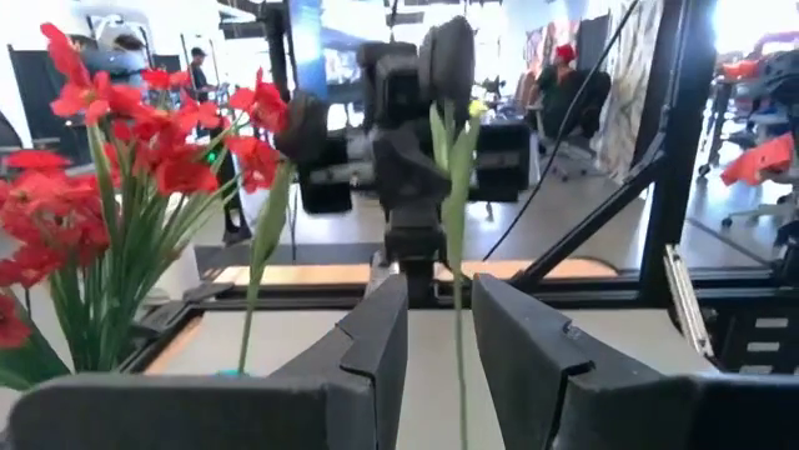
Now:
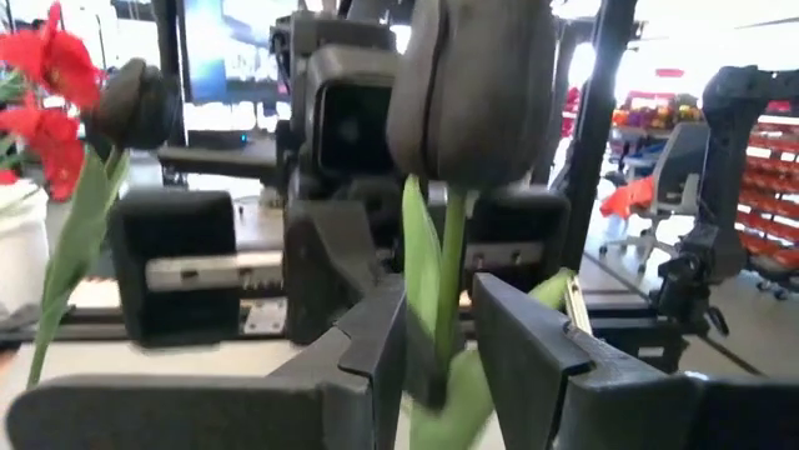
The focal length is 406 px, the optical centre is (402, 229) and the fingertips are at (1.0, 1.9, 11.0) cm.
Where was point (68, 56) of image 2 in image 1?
[267, 99]
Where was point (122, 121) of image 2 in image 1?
[296, 140]
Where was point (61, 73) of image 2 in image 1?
[264, 111]
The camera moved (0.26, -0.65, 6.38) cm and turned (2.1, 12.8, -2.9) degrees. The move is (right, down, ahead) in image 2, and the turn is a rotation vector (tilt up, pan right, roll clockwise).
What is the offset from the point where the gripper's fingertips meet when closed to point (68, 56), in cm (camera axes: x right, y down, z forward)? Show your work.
In image 1: (267, 99)
Lens distortion: small
With the camera's turn undone = (267, 99) rotated by (-2.1, -12.8, 2.9) degrees = (166, 93)
Parallax in x = 166 - 68 = 98 px
Pixels from centre = 166 - 402 = -236 px
Depth = (focal length * move right - pixels from centre * move ahead) / parallax = (406 * 0.26 - (-236) * 6.38) / 98 = (105.56 - (-1505.68)) / 98 = 1611.24 / 98 = 16.4 cm
Right of the camera ≈ -13.7 cm
Down from the camera ≈ -7.1 cm
From the fingertips = (right, down, depth) - fingertips = (-13.7, -7.1, 16.4) - (1.0, 1.9, 11.0) = (-14.7, -9.0, 5.4) cm
Is that point where the fingertips would close? no
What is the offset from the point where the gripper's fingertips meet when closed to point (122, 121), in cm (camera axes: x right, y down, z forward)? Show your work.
In image 1: (296, 140)
Lens distortion: small
With the camera's turn undone = (296, 140) rotated by (-2.1, -12.8, 2.9) degrees = (197, 140)
Parallax in x = 197 - 122 = 75 px
Pixels from centre = 197 - 402 = -205 px
Depth = (focal length * move right - pixels from centre * move ahead) / parallax = (406 * 0.26 - (-205) * 6.38) / 75 = (105.56 - (-1307.9)) / 75 = 1413.46 / 75 = 18.8 cm
Right of the camera ≈ -13.1 cm
Down from the camera ≈ -5.1 cm
From the fingertips = (right, down, depth) - fingertips = (-13.1, -5.1, 18.8) - (1.0, 1.9, 11.0) = (-14.1, -7.0, 7.8) cm
Is that point where the fingertips would close? no
